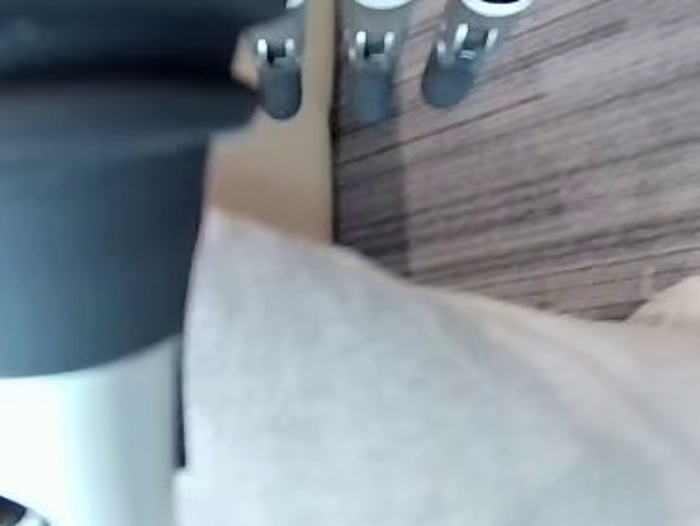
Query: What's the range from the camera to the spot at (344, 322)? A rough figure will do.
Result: 0.13m.
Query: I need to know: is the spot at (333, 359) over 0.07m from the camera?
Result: Yes.
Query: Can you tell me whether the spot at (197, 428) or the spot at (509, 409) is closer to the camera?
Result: The spot at (197, 428).
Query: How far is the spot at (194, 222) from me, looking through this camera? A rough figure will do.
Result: 0.07m.
